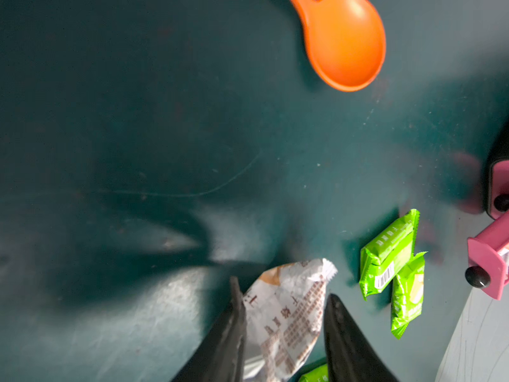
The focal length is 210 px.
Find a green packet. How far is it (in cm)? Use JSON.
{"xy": [386, 253], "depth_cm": 18.0}
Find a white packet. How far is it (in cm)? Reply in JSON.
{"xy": [284, 299], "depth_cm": 10.8}
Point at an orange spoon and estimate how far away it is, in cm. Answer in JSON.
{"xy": [344, 29], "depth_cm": 10.0}
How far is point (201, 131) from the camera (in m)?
0.086
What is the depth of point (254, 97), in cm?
9.5
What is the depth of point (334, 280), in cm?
17.1
